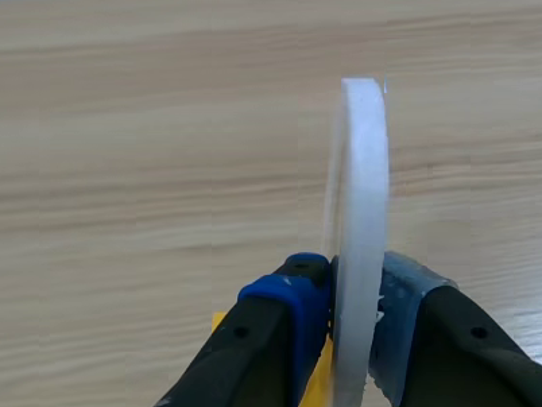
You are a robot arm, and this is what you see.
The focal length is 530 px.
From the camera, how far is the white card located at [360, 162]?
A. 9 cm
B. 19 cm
A.
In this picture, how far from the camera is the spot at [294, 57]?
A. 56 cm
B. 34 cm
B.
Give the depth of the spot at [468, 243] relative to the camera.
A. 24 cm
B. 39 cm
A.
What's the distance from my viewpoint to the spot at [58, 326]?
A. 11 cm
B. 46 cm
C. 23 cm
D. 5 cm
C.
